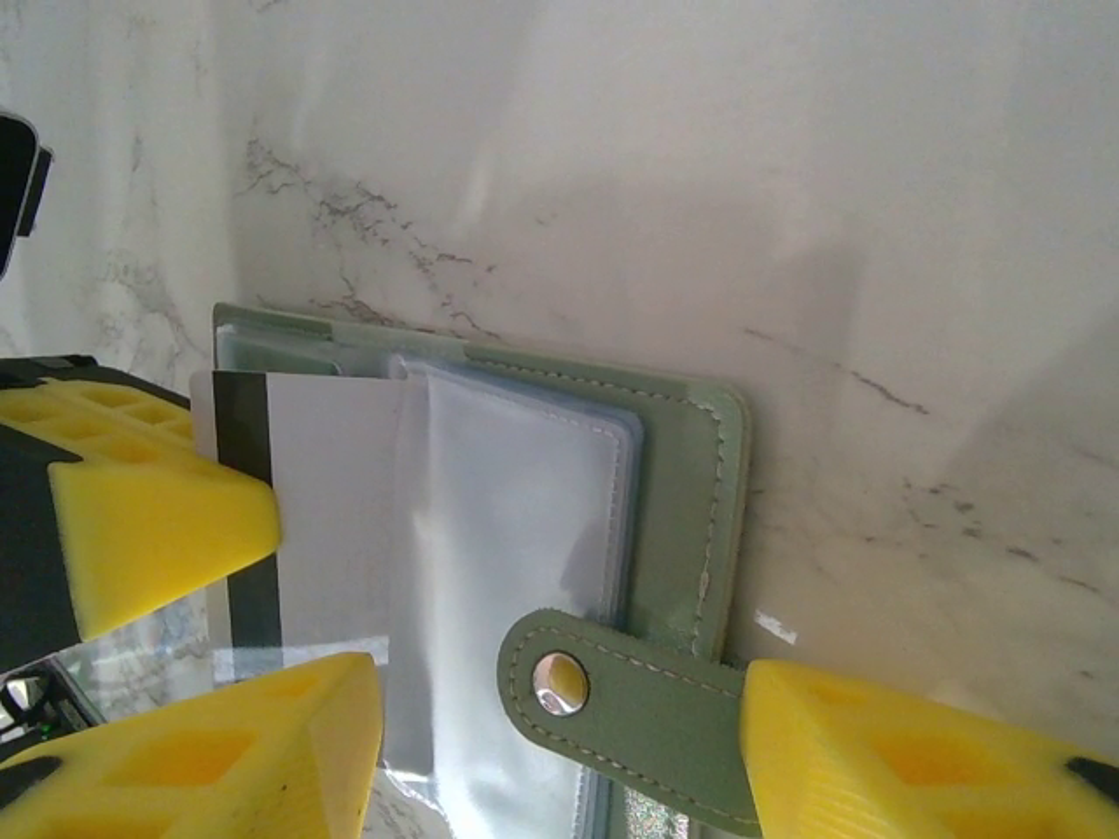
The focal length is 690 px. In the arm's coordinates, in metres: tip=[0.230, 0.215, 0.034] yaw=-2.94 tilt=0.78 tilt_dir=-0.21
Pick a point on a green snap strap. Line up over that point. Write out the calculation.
Green snap strap: at (612, 691)
Spot straight below the gripper: (616, 660)
Gap right in the image: about -0.001 m
Gap up in the image: about -0.005 m
Image right, in the arm's axes = (cos(yaw), sin(yaw)) = (cos(-2.94), sin(-2.94)) = (-0.980, -0.200)
Image up, in the arm's axes = (-sin(yaw), cos(yaw)) = (0.200, -0.980)
Move = gap right * image right + gap up * image up = -0.001 * (-0.980, -0.200) + (-0.005) * (0.200, -0.980) = (0.000, 0.005) m
Goal = tip + move = (0.230, 0.215) + (0.000, 0.005) = (0.230, 0.220) m
Distance to move = sqrt(0.000^2 + 0.005^2) = 0.005 m
Lined up before the move (within 0.02 m)? 0.005 < 0.02, so yes
